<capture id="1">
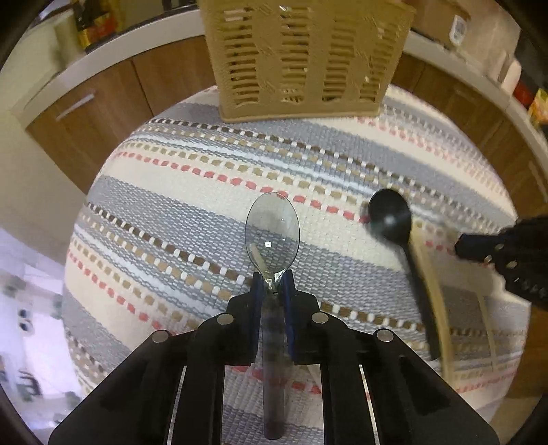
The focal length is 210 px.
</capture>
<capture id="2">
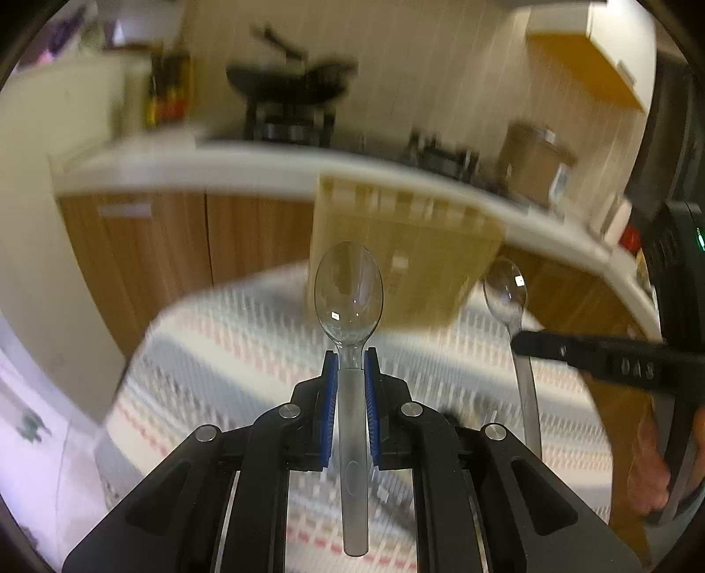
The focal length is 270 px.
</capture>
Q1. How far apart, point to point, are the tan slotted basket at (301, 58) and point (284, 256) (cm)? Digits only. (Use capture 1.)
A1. 16.2

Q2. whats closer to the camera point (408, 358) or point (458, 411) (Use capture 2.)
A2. point (458, 411)

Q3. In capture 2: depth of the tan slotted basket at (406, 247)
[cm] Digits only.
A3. 22.2

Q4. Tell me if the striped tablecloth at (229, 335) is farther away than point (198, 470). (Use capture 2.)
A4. Yes

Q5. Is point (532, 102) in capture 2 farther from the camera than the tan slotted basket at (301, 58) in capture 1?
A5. Yes

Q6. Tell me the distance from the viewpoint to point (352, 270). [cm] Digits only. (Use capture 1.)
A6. 13.5

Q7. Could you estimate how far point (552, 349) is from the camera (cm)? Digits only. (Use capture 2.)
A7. 12.5

